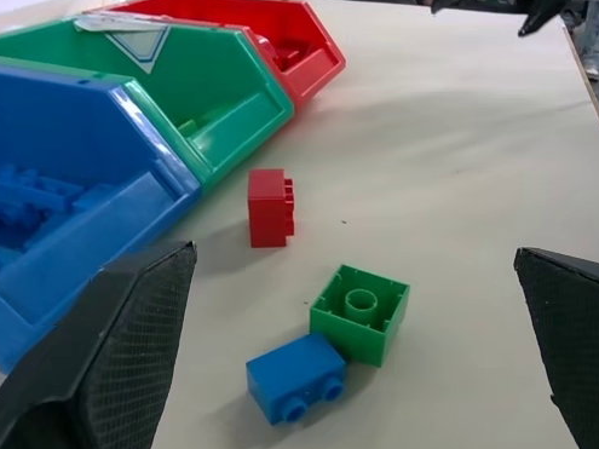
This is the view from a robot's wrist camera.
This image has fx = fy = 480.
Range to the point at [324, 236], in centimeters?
about 25.4 cm

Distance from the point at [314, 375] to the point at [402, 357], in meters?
about 0.042 m

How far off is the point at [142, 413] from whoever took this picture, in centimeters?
about 7.3 cm

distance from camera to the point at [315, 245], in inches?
about 9.8 in

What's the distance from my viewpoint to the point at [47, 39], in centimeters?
about 33.5 cm

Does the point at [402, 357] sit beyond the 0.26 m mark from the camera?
no

